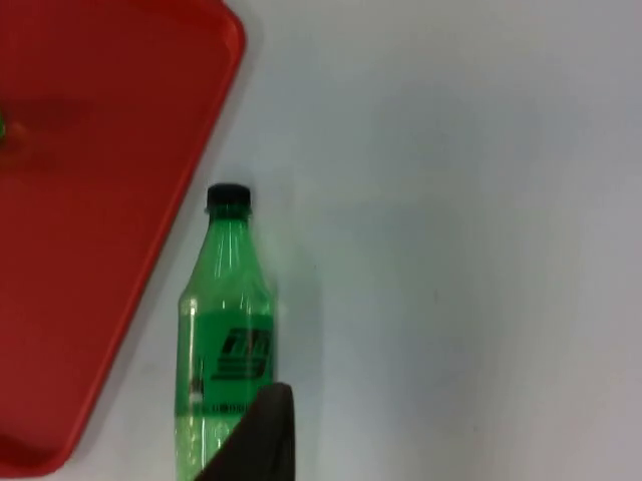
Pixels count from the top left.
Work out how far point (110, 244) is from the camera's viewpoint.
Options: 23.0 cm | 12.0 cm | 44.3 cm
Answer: 44.3 cm
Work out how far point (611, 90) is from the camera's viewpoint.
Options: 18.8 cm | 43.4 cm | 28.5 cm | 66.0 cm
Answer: 43.4 cm
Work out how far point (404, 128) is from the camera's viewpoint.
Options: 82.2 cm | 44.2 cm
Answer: 44.2 cm
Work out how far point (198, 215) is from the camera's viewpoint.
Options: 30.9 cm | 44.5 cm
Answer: 44.5 cm
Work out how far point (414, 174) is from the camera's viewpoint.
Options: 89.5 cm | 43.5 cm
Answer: 43.5 cm
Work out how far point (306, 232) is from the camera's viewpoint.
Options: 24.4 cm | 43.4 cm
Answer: 43.4 cm
